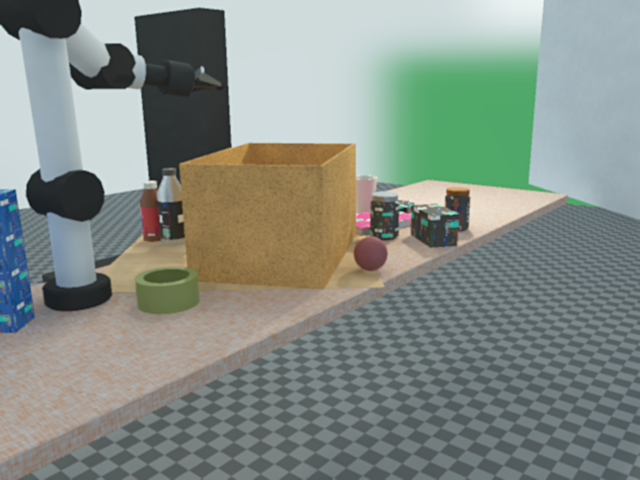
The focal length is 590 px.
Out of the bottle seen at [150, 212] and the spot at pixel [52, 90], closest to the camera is the spot at pixel [52, 90].
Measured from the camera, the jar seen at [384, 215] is 4.4 feet away.
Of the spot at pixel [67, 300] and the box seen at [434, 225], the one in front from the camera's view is the spot at pixel [67, 300].
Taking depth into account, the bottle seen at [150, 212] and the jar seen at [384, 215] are 1.8 feet apart.
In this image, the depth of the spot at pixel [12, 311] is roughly 2.9 feet.
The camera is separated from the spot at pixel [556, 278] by 10.7 feet.
